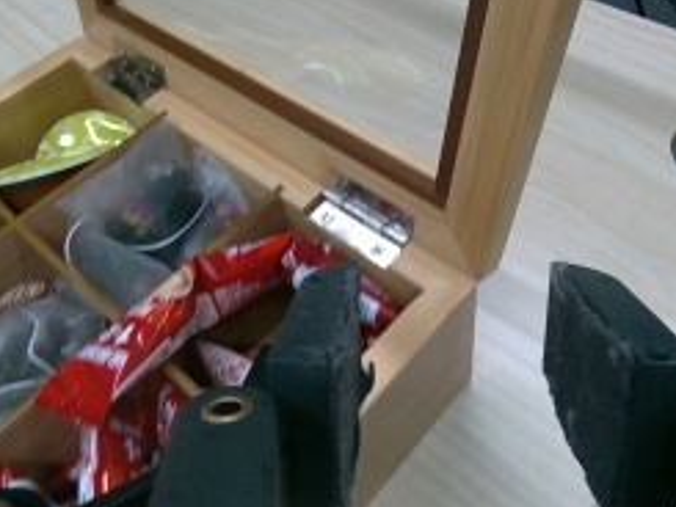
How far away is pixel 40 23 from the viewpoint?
1.481 ft

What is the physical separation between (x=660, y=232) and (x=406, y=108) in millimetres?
154

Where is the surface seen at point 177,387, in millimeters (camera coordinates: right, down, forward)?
(-47, 40, 183)

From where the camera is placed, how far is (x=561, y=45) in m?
0.143

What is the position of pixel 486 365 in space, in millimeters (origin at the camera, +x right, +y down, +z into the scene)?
(63, 47, 246)

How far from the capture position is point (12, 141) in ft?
0.940

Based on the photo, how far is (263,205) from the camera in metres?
0.217

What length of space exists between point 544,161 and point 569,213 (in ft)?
0.121

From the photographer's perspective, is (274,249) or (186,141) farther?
(186,141)

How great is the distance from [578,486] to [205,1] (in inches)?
15.34

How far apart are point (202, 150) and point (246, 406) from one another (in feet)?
0.605

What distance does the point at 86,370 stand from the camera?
17.2 cm

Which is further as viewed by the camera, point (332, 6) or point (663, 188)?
point (332, 6)

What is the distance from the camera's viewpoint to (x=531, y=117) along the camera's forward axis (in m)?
0.151

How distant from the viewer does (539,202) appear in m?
0.292

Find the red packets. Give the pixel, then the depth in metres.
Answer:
[177, 315], 0.186 metres

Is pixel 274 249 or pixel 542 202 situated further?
pixel 542 202

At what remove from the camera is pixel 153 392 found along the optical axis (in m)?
0.190
